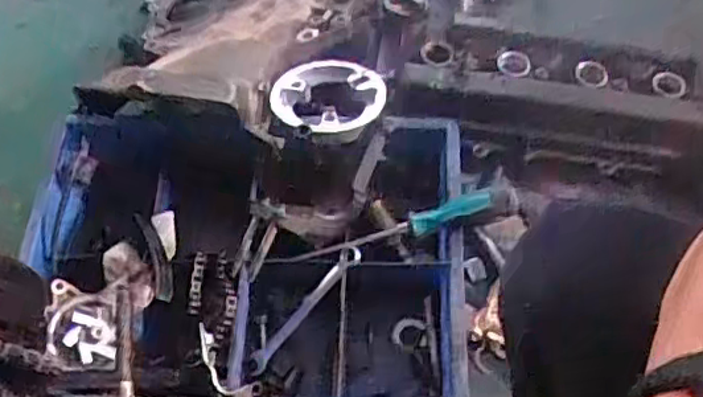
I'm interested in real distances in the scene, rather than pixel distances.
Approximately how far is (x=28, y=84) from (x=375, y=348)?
0.555 m

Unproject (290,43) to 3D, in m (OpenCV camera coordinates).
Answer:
(-0.071, -0.180, 0.868)

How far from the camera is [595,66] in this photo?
872 mm

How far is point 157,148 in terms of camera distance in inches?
30.33

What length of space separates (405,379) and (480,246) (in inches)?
6.40

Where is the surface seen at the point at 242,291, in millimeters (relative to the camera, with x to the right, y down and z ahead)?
(-108, 92, 741)

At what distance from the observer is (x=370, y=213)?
77.7 centimetres

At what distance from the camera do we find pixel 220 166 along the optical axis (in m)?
0.784

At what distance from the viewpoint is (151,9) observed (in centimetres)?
99.7

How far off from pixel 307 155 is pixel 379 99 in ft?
0.383

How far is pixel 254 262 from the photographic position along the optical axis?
735 millimetres

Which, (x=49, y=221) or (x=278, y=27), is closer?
(x=49, y=221)

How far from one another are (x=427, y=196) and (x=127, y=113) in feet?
1.142

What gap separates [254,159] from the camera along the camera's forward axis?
2.542 ft

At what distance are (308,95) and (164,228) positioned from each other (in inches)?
8.25

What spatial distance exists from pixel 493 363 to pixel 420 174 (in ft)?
0.733

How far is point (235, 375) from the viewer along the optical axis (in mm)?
748

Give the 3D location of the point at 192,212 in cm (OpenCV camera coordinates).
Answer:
(-17.5, 1.5, 82.5)

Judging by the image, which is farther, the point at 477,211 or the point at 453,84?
the point at 453,84

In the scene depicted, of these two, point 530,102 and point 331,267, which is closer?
point 331,267

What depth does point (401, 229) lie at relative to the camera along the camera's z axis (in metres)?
0.750
